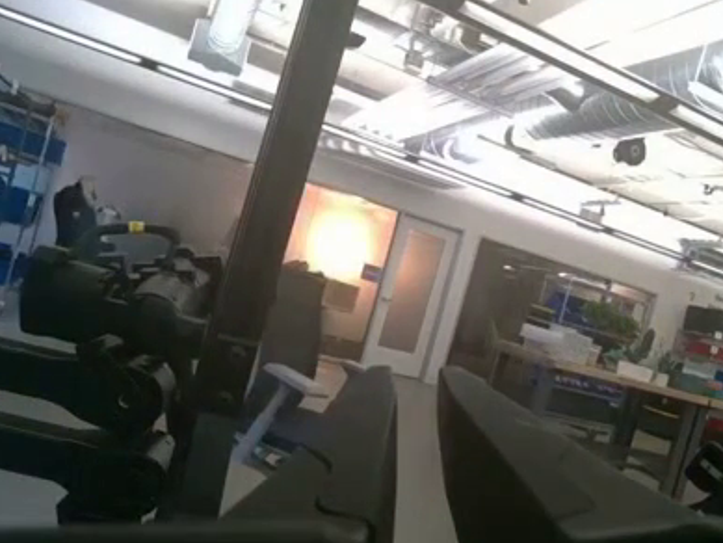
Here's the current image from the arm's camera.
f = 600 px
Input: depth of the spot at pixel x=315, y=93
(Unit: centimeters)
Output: 28 cm.
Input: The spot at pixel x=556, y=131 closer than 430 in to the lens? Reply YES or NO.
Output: YES.
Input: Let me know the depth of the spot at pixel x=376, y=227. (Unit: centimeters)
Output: 515 cm.
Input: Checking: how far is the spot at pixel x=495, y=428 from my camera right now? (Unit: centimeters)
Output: 8 cm.
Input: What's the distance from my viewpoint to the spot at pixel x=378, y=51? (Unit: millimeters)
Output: 4259 mm.
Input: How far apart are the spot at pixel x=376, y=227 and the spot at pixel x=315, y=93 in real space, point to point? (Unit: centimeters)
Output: 488 cm.
